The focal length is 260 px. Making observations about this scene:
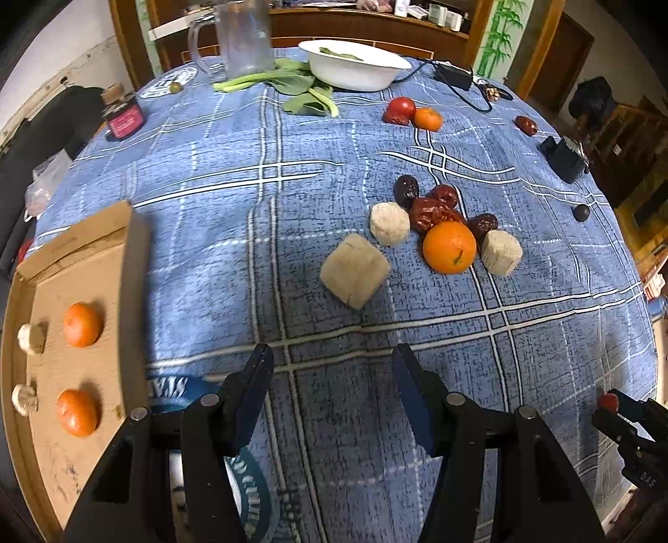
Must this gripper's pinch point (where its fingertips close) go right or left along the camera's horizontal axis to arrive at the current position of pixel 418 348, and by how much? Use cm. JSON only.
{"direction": "right", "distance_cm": 5.1}

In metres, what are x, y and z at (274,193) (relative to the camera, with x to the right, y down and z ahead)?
(-0.045, -0.067, 0.186)

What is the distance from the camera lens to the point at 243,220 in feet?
0.52

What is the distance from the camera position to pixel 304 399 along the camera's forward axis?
0.13 m

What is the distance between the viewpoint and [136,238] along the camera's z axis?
14.0cm

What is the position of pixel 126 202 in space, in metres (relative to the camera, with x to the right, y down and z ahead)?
(-0.149, -0.057, 0.134)

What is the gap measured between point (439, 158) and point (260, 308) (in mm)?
205

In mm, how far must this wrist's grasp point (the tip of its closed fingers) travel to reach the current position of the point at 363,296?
31

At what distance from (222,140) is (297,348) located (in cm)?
20.5

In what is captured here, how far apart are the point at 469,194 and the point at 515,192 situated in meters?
0.06

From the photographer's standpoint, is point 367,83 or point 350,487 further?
point 367,83

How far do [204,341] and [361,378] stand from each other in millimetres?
94

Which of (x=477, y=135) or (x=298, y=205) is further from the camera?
(x=477, y=135)

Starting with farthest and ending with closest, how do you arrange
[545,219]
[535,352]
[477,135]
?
[477,135] → [545,219] → [535,352]

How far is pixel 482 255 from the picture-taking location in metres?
0.17

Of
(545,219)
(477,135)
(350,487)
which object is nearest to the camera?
(350,487)

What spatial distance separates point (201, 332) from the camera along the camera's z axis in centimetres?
13.8

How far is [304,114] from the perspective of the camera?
0.725 feet

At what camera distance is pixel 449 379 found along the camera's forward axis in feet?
0.45

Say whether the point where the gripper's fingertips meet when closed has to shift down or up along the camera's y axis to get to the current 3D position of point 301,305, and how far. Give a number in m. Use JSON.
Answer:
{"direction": "up", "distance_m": 0.021}

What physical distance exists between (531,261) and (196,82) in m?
0.55

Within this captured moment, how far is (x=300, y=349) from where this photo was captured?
0.458 feet

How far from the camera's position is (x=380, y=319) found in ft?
0.49

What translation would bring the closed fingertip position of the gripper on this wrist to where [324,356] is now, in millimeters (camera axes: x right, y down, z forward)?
(-5, 7, 8)

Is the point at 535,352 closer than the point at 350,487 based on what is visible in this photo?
No

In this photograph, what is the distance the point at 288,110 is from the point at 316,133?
0.190ft

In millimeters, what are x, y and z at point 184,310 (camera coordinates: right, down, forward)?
(-92, 18, 140)
